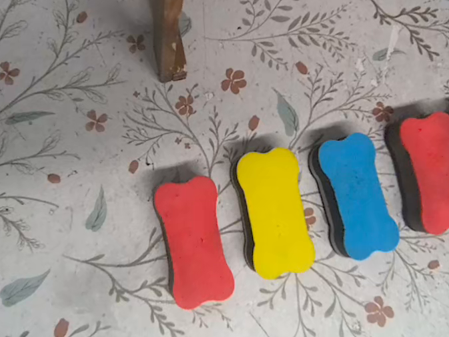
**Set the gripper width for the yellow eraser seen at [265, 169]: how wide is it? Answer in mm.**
35 mm

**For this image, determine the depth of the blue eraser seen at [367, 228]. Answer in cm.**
27.4 cm

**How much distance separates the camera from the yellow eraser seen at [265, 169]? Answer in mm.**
271 mm

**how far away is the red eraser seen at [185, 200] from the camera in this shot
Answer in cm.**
26.4 cm

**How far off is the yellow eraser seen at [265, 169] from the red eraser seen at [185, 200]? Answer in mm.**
51 mm

